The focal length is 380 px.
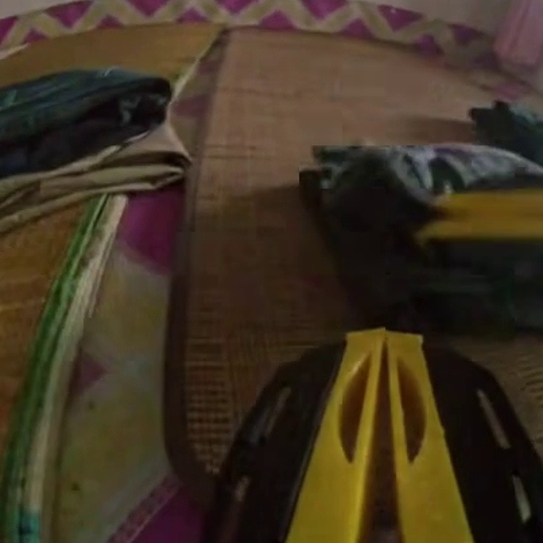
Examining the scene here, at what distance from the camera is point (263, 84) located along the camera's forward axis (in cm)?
98.7

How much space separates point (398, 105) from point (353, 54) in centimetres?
73.0

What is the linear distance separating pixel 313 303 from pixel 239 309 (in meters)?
0.071

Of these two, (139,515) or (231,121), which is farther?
(231,121)

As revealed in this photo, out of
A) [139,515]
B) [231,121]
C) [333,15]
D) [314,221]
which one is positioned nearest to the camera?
[139,515]

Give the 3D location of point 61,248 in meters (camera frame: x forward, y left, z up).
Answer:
(0.413, 0.239, 0.032)

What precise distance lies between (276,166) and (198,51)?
3.253 ft

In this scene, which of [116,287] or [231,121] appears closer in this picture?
[116,287]

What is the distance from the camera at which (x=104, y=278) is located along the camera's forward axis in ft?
1.281

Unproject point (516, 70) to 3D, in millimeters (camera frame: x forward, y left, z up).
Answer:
(1861, -1388, 1326)

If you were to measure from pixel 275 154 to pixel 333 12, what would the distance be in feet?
6.323

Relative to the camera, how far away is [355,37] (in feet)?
6.675

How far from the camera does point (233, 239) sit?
444 millimetres

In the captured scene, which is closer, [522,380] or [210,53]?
[522,380]

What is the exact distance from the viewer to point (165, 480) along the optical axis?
24.1cm

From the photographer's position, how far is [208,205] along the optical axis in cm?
49.7

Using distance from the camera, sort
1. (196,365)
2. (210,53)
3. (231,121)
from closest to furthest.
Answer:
1. (196,365)
2. (231,121)
3. (210,53)

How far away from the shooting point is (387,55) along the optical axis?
1.610 m

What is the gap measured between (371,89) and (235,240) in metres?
0.857

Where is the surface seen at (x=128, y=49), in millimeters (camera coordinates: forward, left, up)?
(1411, 627, 888)

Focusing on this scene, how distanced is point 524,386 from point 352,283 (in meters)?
0.204

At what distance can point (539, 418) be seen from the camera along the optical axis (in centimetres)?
25.8

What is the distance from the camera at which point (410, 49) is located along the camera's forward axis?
6.409 ft
